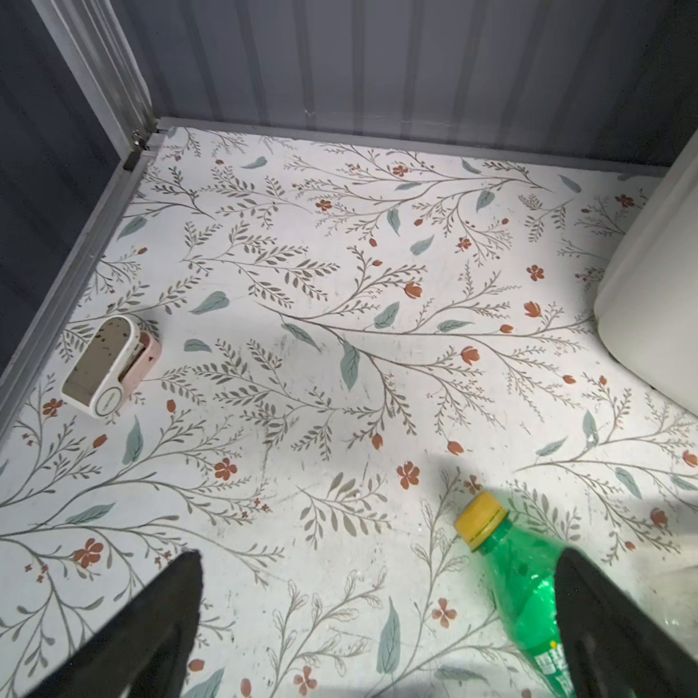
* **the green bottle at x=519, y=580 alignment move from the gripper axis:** Right by 3.1 inches, down by 4.3 inches.
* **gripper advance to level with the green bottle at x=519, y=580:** 2.9 inches.
